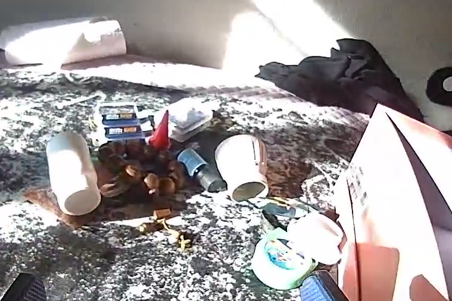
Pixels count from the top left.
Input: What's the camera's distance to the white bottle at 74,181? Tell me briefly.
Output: It's roughly 316 millimeters from the lens.
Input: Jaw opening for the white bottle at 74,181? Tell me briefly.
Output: Best guess: 43 millimeters.
